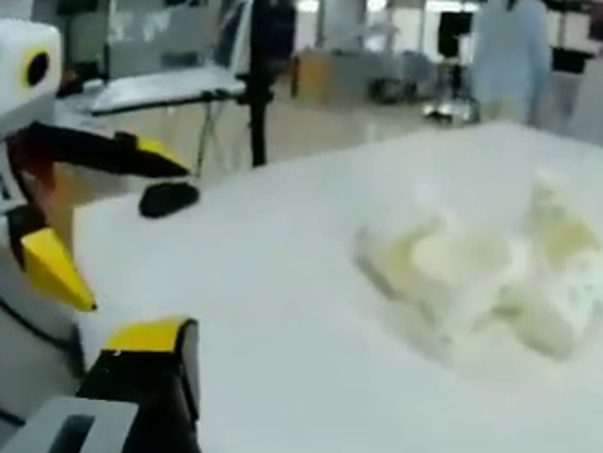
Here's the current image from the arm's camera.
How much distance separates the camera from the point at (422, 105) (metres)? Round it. 5.44 metres
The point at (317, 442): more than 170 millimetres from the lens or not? yes
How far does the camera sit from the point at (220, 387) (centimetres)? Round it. 27 centimetres
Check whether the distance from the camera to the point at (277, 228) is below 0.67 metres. yes
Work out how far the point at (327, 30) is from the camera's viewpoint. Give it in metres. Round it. 5.32 metres
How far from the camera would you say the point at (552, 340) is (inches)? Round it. 10 inches
